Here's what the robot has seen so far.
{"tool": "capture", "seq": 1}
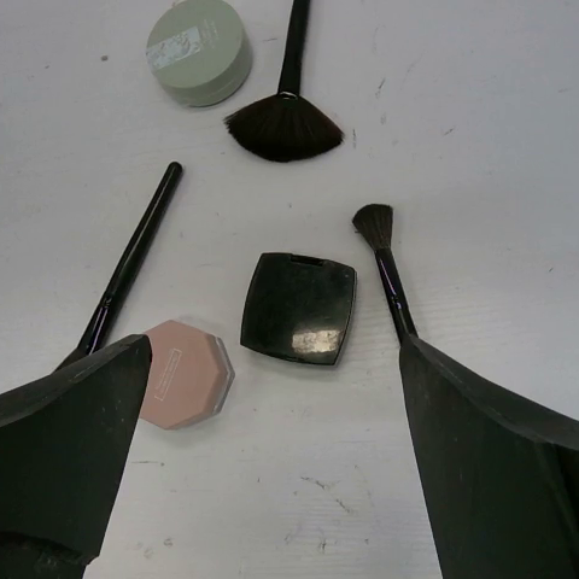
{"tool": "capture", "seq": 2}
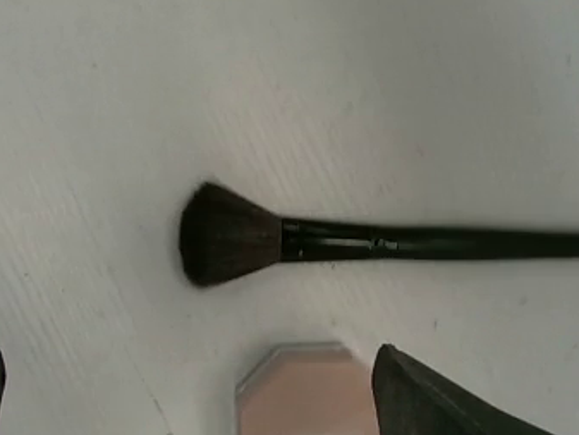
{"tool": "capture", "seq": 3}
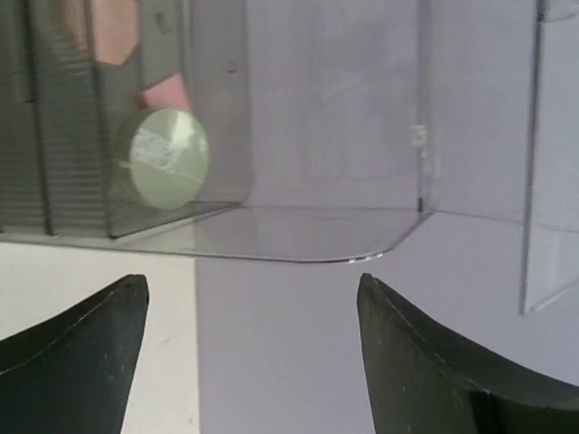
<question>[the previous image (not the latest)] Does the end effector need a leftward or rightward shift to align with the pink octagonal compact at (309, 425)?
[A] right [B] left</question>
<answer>[A]</answer>
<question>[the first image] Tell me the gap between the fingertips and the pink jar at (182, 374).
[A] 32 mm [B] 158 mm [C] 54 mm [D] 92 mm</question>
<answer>[B]</answer>
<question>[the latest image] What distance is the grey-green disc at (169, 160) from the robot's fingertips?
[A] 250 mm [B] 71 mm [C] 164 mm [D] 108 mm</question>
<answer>[A]</answer>
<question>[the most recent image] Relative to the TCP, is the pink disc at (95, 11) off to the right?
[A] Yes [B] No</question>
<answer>[B]</answer>
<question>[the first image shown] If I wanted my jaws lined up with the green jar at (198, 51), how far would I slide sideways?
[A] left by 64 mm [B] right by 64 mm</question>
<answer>[A]</answer>
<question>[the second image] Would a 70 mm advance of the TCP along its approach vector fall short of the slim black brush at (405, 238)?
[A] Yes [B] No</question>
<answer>[A]</answer>
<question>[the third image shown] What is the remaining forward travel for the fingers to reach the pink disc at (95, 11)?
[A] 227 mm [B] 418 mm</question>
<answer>[A]</answer>
